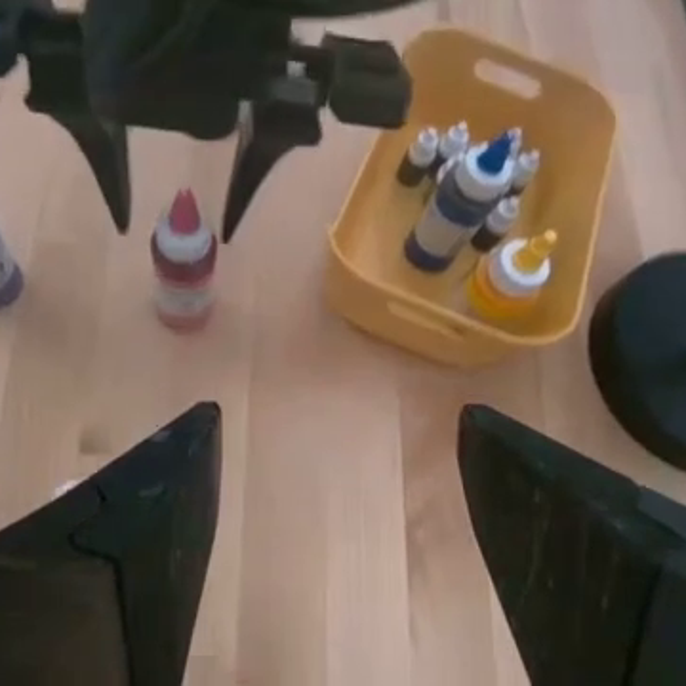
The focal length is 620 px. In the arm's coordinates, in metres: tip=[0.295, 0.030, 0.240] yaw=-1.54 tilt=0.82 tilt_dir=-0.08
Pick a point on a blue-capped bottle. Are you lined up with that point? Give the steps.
Blue-capped bottle: pixel (473, 187)
Spot straight below the gripper: (242, 576)
Offset right in the picture ~ 0.115 m
Offset up in the picture ~ 0.193 m
Picture right, in the arm's axes = (cos(yaw), sin(yaw)) = (cos(-1.54), sin(-1.54)) = (0.031, -1.000)
Picture up, in the arm's axes = (-sin(yaw), cos(yaw)) = (1.000, 0.031)
Move = offset right * picture right + offset up * picture up = 0.115 * (0.031, -1.000) + 0.193 * (1.000, 0.031) = (0.197, -0.109) m
Goal = tip + move = (0.295, 0.030) + (0.197, -0.109) = (0.492, -0.079) m
Length of the move = sqrt(0.197**2 + (-0.109)**2) = 0.225 m
Lined up (within 0.02 m)? 0.225 >= 0.02, so no
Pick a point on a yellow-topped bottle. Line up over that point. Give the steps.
Yellow-topped bottle: pixel (511, 275)
Spot straight below the gripper: (242, 576)
Offset right in the picture ~ 0.126 m
Offset up in the picture ~ 0.136 m
Picture right, in the arm's axes = (cos(yaw), sin(yaw)) = (cos(-1.54), sin(-1.54)) = (0.031, -1.000)
Picture up, in the arm's axes = (-sin(yaw), cos(yaw)) = (1.000, 0.031)
Move = offset right * picture right + offset up * picture up = 0.126 * (0.031, -1.000) + 0.136 * (1.000, 0.031) = (0.140, -0.122) m
Goal = tip + move = (0.295, 0.030) + (0.140, -0.122) = (0.435, -0.092) m
Length of the move = sqrt(0.140**2 + (-0.122)**2) = 0.186 m
Lined up already (within 0.02 m)? 0.186 >= 0.02, so no
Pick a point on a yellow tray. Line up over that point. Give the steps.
Yellow tray: pixel (404, 303)
Spot straight below the gripper: (242, 576)
Offset right in the picture ~ 0.078 m
Offset up in the picture ~ 0.131 m
Picture right, in the arm's axes = (cos(yaw), sin(yaw)) = (cos(-1.54), sin(-1.54)) = (0.031, -1.000)
Picture up, in the arm's axes = (-sin(yaw), cos(yaw)) = (1.000, 0.031)
Move = offset right * picture right + offset up * picture up = 0.078 * (0.031, -1.000) + 0.131 * (1.000, 0.031) = (0.133, -0.074) m
Goal = tip + move = (0.295, 0.030) + (0.133, -0.074) = (0.428, -0.044) m
Length of the move = sqrt(0.133**2 + (-0.074)**2) = 0.152 m
Lined up already (within 0.02 m)? 0.152 >= 0.02, so no
